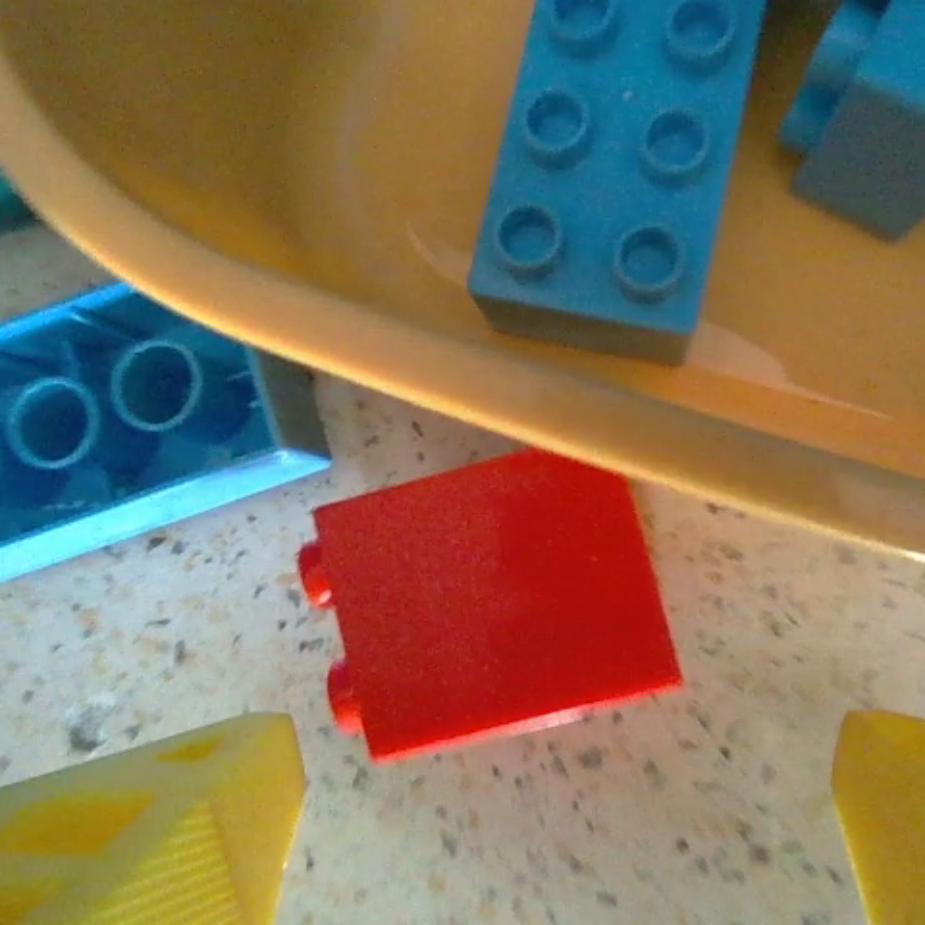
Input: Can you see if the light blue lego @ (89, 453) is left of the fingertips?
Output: yes
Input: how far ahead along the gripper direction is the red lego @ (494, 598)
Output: approximately 5 millimeters
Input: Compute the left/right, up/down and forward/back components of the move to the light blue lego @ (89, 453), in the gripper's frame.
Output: left 66 millimeters, up 28 millimeters and forward 26 millimeters
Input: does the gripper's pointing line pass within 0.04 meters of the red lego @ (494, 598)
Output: yes
